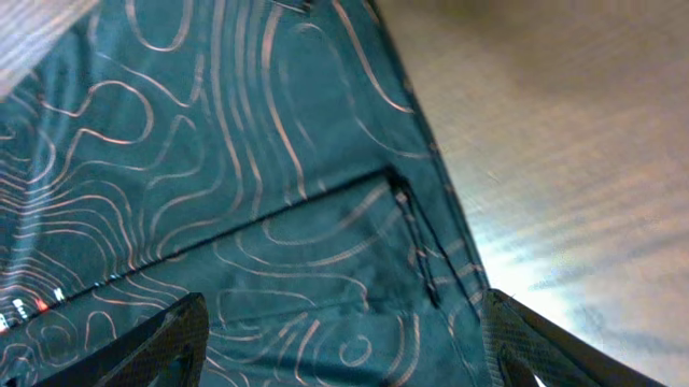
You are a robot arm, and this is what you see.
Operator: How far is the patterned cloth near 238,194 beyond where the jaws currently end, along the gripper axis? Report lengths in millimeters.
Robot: It's 126 millimeters.
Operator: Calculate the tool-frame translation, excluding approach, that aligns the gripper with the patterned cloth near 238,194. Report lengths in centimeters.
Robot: It's 6.5 centimeters to the left and 2.1 centimeters down in the gripper's frame.
